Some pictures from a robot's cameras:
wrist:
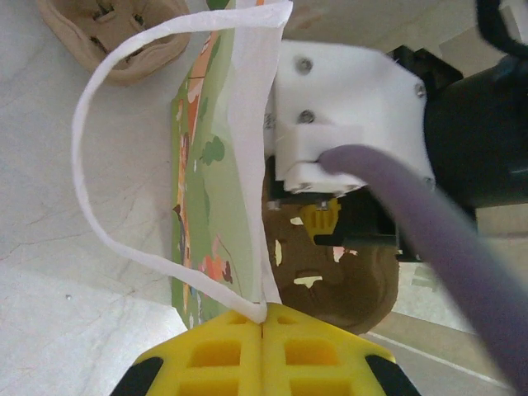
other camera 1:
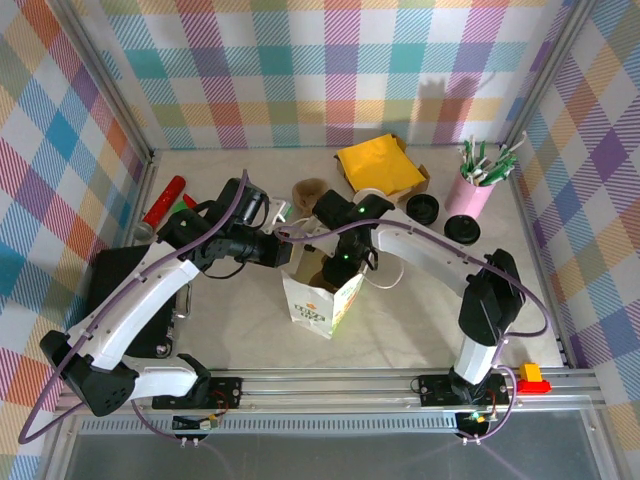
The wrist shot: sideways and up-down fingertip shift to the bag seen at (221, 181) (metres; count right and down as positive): (-0.015, -0.023)
